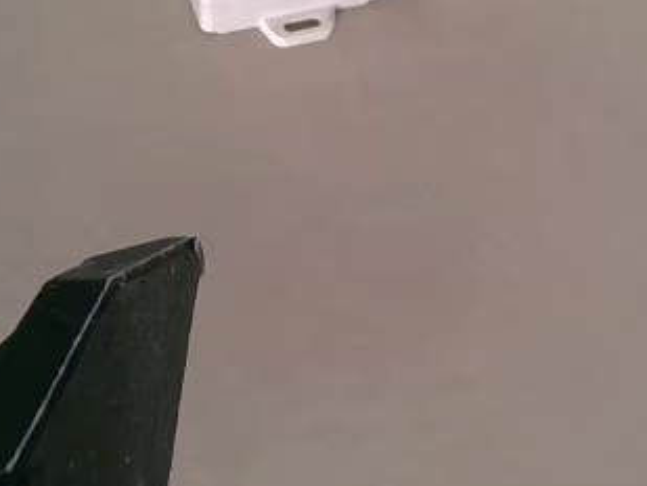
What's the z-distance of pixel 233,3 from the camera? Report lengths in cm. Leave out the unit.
23.5
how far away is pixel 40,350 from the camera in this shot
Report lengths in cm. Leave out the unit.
7.0
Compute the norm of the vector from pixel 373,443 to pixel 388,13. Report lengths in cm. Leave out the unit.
13.7
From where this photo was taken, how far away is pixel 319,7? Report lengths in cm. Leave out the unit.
25.1
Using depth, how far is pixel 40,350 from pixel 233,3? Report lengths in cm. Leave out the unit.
18.2
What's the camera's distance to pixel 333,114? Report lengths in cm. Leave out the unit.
25.6
